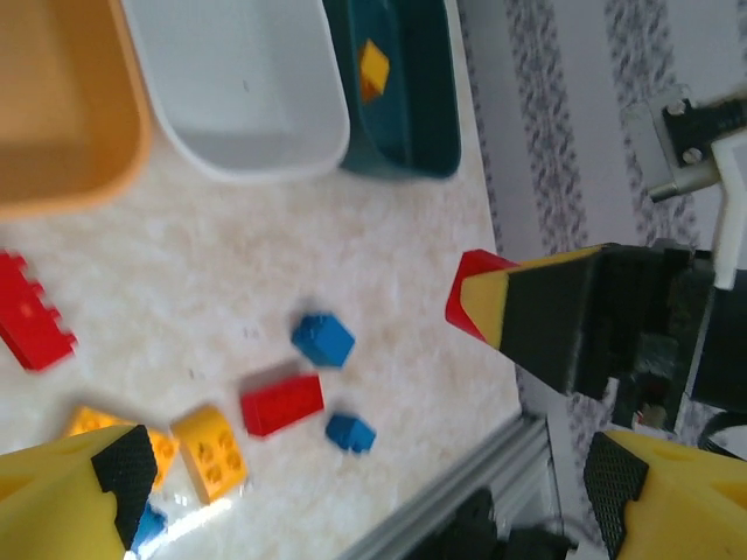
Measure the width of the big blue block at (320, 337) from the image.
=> approx. 51 mm
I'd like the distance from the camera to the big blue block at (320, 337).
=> approx. 376 mm
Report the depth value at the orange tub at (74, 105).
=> approx. 277 mm
